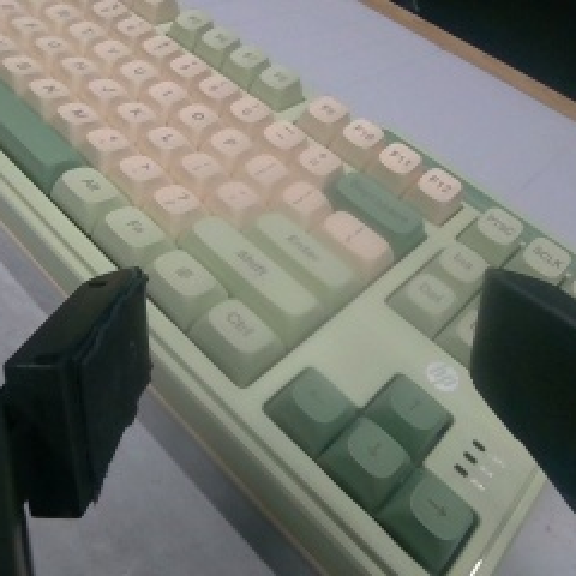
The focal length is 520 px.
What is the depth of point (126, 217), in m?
0.163
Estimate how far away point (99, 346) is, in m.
0.074
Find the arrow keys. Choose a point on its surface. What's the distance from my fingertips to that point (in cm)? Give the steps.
Where the fingertips would meet: pixel (311, 318), depth ~ 11.2 cm
Arrow keys: pixel (375, 442), depth ~ 12.9 cm
Forward = object depth - fingertip depth = 12.9 - 11.2 = 1.7 cm
Right of the fingertips ~ 1.7 cm
Down from the fingertips ~ 3.2 cm
Distance = sqrt(forward**2 + right**2 + down**2) = sqrt(1.7**2 + 1.7**2 + 3.2**2) = 4.0 cm
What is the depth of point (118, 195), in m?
0.170
